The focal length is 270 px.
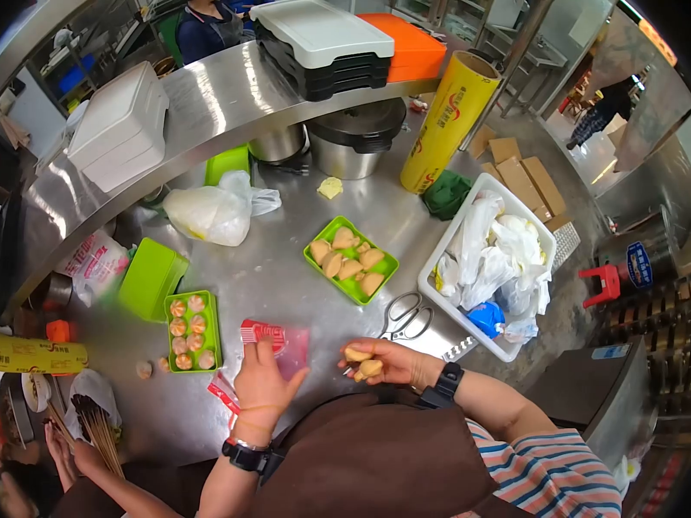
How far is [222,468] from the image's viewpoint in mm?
259

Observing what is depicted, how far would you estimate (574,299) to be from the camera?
151.8cm

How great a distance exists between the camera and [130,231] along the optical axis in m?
0.548

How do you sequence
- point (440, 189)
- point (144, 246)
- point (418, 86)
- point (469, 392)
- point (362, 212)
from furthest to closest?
1. point (362, 212)
2. point (440, 189)
3. point (144, 246)
4. point (418, 86)
5. point (469, 392)

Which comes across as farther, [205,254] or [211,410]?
[205,254]

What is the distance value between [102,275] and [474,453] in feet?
2.492

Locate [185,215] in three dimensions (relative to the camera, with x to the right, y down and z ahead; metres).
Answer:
(-0.320, -0.092, 0.462)

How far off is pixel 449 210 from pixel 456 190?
0.066 m

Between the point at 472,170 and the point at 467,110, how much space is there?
38.3cm

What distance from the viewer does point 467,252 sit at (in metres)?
0.479

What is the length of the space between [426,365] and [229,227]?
0.433m

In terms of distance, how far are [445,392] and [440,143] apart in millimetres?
443

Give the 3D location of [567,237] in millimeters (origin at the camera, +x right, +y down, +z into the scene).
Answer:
(1953, -226, 1728)

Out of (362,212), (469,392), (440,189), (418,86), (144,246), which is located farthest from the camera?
(362,212)

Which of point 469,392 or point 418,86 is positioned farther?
point 418,86

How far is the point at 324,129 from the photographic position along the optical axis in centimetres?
47.0

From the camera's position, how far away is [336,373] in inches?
19.70

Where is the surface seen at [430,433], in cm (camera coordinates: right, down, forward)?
(8.8, 17.2, 21.3)

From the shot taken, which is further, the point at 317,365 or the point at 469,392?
the point at 317,365

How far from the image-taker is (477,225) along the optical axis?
0.494m

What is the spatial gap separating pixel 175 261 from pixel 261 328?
24.0 cm

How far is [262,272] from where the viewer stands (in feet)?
1.770

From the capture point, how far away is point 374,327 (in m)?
0.527
